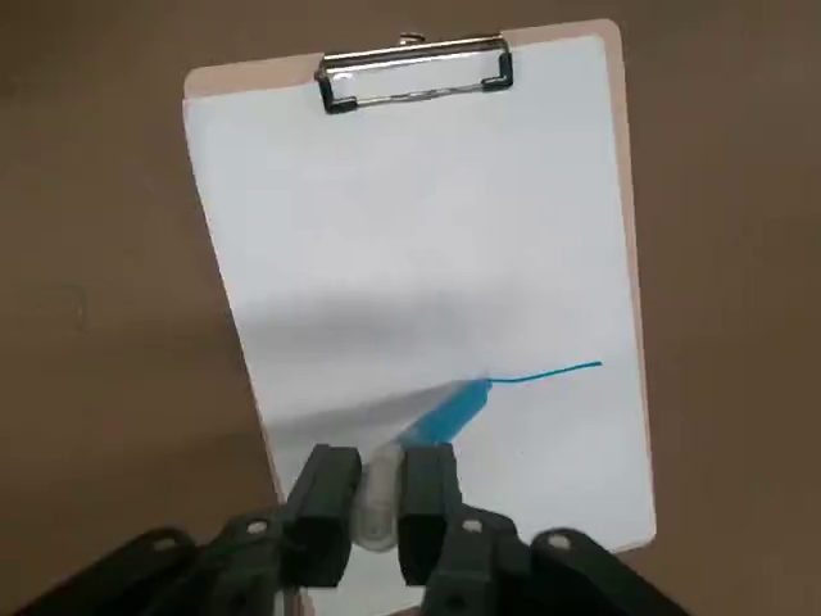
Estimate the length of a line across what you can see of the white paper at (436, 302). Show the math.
Actual size ~ 22.1 cm
Edge pixels: (236, 324), (637, 282)
Apparent size = sqrt((637 - 236)**2 + (324 - 282)**2) = 403 px
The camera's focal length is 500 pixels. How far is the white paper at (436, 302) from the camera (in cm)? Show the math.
Distance = focal length * actual size / apparent size = 500 * 22.1 / 403 = 27.4 cm
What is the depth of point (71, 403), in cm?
24.8
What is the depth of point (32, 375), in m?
0.243
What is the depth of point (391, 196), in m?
0.253
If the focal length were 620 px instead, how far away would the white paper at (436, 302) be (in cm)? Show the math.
Distance = focal length * actual size / apparent size = 620 * 22.1 / 403 = 34.0 cm
